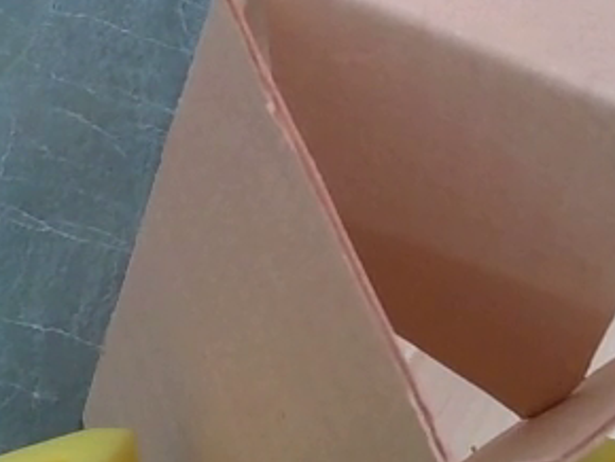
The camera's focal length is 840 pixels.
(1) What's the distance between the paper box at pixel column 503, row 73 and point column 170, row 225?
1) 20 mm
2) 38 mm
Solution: 2)
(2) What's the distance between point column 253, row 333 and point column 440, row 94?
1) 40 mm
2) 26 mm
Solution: 2)
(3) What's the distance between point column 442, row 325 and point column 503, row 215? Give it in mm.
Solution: 16 mm
